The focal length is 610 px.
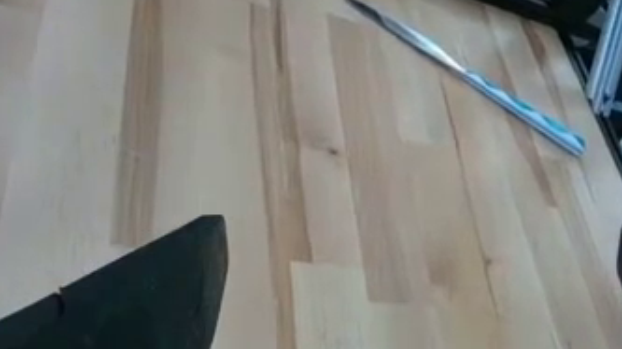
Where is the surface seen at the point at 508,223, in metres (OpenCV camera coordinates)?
(0.135, 0.033, 0.403)

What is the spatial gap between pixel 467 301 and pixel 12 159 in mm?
248

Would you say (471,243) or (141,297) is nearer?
(141,297)

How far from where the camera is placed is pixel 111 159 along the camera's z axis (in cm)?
30.1

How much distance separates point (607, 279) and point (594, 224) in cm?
4.5

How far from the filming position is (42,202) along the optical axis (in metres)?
0.276

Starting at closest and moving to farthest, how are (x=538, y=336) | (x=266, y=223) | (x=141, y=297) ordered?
(x=141, y=297) < (x=266, y=223) < (x=538, y=336)

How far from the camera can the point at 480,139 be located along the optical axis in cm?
43.8

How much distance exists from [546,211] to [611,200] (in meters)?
0.087

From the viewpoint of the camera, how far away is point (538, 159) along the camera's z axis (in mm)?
458

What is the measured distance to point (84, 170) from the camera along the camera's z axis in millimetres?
292

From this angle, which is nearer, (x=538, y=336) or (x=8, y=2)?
(x=8, y=2)

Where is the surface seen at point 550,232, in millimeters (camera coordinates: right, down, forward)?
(170, 41, 417)

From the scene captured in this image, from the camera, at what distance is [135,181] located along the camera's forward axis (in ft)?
0.986

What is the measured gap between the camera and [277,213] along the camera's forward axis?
1.071 ft

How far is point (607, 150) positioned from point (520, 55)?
11.5 centimetres

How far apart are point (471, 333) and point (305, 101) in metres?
0.169

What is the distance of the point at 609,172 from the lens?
19.47 inches

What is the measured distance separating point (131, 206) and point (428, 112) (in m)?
0.222

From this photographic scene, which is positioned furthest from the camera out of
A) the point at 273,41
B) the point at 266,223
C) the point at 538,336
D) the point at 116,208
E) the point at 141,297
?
the point at 273,41

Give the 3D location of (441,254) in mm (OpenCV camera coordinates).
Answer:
(79, 48, 362)

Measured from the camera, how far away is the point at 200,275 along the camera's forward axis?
9.6cm

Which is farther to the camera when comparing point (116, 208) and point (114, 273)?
point (116, 208)
